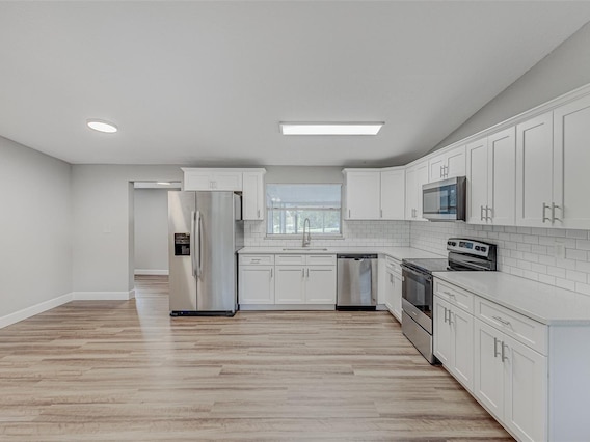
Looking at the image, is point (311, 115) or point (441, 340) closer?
point (441, 340)

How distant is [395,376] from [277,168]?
3.67m

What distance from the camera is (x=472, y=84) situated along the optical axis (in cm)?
291

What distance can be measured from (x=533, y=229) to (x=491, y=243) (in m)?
0.53

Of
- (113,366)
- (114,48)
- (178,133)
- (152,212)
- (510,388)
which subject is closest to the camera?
(510,388)

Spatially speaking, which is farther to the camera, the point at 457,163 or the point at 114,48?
the point at 457,163

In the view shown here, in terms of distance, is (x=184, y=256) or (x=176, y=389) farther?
(x=184, y=256)

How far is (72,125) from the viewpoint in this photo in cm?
375

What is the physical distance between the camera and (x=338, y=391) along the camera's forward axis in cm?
257

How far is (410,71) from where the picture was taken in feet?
8.86

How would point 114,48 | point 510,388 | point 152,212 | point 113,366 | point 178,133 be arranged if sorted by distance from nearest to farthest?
point 510,388 < point 114,48 < point 113,366 < point 178,133 < point 152,212

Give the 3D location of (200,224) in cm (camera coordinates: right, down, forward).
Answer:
(-138, 6, 450)

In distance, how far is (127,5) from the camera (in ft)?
6.73

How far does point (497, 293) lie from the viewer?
7.14 feet

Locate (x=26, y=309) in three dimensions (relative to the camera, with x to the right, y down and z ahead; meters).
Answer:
(-3.82, 1.27, 4.40)

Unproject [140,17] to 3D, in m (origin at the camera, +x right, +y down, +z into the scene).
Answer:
(-1.07, -1.41, 2.13)

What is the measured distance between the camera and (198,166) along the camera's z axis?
17.3 ft

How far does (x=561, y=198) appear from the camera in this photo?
6.42 ft

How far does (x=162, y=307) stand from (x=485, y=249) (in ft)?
15.3

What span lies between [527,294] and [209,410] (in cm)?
251

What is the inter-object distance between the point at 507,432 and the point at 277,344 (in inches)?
85.9

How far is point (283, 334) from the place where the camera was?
3801 mm

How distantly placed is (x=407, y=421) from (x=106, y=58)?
145 inches
